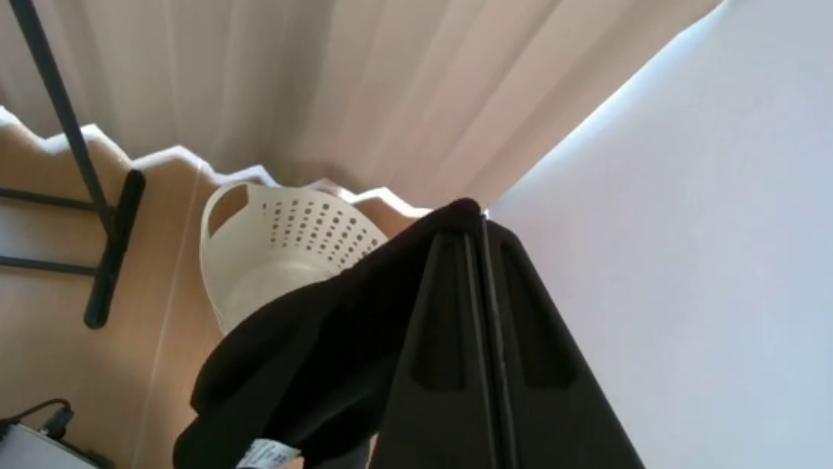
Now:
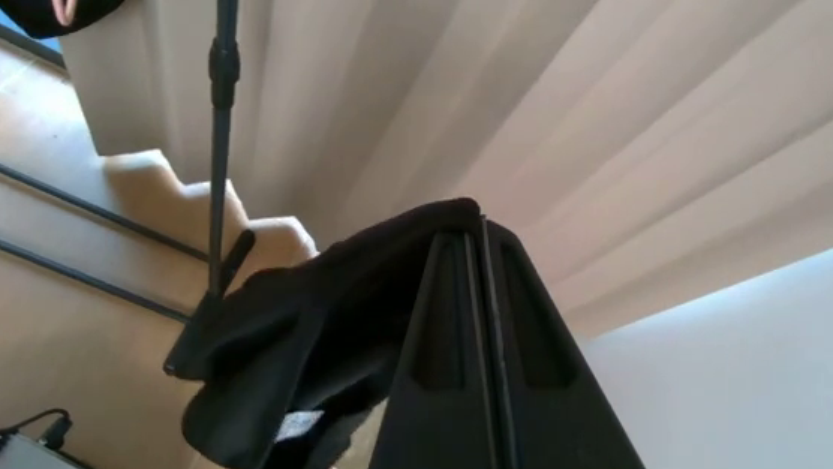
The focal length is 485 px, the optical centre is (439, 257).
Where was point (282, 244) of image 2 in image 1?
[177, 177]
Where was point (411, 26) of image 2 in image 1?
out of view
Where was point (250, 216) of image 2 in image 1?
[132, 156]
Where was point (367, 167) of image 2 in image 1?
[225, 60]
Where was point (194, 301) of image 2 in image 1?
[96, 254]
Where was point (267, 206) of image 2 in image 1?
[143, 139]
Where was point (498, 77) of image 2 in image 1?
out of view
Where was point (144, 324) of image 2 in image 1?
[48, 286]
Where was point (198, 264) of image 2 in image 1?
[87, 216]
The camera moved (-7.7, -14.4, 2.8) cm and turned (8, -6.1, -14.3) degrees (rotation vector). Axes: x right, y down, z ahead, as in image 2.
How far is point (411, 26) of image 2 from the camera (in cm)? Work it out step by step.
Match in image 1: out of view, so can't triangulate
Estimated depth ≈ 71.8 cm
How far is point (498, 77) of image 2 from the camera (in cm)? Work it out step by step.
Match in image 1: out of view, so can't triangulate
Estimated depth ≈ 74.4 cm
